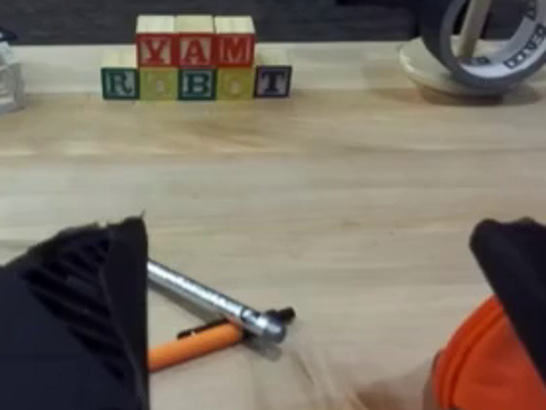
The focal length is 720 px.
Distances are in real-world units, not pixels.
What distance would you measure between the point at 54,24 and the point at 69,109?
2277mm

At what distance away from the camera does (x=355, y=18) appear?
2.876 m

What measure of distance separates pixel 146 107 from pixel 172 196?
0.116 metres

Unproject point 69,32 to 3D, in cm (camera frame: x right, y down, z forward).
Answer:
(-75.9, -64.9, 259.7)

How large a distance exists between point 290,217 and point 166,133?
0.126 m

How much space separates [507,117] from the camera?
0.591 m

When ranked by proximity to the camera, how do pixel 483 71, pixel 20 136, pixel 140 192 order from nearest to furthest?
pixel 140 192, pixel 20 136, pixel 483 71

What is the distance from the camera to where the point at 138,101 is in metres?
0.563

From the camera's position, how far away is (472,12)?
0.618 metres

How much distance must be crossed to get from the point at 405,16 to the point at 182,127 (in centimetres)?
254.4

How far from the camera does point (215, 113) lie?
1.837 ft

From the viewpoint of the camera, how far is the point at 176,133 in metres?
0.532

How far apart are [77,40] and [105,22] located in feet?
0.596

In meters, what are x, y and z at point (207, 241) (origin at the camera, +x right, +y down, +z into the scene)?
(-0.040, 0.022, 0.442)

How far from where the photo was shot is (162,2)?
286.9 centimetres

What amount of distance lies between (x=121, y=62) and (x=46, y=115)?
0.072m

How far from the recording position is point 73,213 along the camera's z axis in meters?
0.448

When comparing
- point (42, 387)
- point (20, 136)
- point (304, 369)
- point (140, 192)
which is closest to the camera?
point (42, 387)

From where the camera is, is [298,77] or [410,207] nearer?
[410,207]

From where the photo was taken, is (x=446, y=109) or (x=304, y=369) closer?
(x=304, y=369)

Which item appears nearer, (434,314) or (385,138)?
(434,314)

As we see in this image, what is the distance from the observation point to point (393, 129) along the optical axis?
22.18 inches

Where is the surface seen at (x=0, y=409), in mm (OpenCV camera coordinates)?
(-40, 30, 102)
